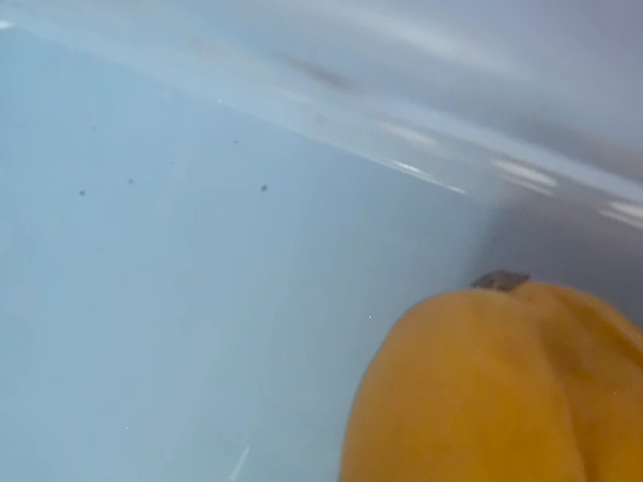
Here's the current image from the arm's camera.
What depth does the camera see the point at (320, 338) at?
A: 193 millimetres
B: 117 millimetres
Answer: B
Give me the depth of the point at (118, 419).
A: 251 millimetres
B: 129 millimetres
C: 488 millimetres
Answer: B
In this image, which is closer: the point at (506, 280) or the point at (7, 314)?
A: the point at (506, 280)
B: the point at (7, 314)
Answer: A
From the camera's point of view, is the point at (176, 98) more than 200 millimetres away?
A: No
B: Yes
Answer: A
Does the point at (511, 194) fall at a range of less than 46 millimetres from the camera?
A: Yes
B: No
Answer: B
